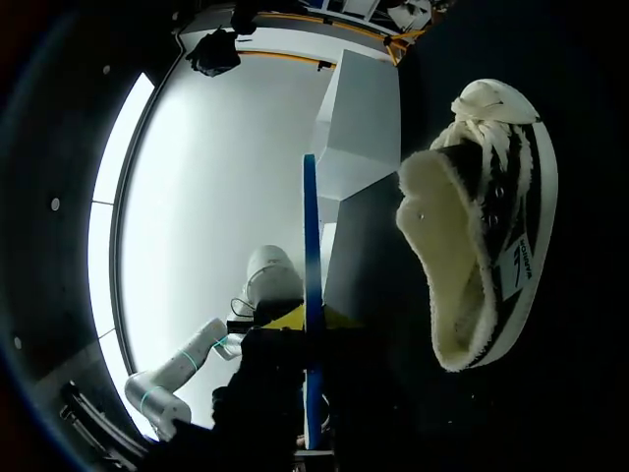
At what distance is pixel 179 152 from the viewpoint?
1.36 meters

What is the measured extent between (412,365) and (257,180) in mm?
1493

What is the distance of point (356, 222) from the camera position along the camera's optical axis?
1.746ft

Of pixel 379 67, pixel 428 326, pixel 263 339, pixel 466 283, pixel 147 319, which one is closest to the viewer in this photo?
pixel 263 339

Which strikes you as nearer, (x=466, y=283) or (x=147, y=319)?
(x=466, y=283)

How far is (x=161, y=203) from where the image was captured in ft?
4.43

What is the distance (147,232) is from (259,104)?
1.43m

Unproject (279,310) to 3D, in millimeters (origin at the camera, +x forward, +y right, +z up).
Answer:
(233, -43, -91)

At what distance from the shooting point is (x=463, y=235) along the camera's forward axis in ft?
0.42

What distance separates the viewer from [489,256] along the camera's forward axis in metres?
0.07

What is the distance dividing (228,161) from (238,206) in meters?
0.37

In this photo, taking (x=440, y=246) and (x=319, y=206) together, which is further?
(x=319, y=206)

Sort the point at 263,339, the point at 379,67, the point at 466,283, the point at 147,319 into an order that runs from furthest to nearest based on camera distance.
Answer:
the point at 147,319, the point at 379,67, the point at 466,283, the point at 263,339

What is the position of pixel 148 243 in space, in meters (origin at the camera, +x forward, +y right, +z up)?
(1.334, -1.409, -0.080)

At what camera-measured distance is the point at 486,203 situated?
0.08 m

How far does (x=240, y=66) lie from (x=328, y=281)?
6.607ft

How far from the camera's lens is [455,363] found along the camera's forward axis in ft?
0.35

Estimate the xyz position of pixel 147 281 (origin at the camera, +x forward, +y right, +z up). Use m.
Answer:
(1.327, -1.456, -0.415)

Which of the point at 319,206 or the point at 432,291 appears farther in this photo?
the point at 319,206

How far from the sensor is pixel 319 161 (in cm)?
38.2

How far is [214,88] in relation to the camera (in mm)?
1376

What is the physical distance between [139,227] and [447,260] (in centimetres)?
201.9

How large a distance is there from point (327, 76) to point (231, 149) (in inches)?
42.38
